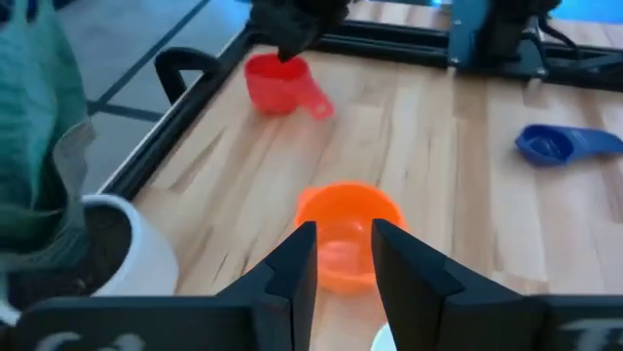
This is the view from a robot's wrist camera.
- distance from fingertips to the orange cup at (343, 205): 17.0 centimetres
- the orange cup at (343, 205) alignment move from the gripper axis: 1.5 centimetres to the right, 6.1 centimetres down
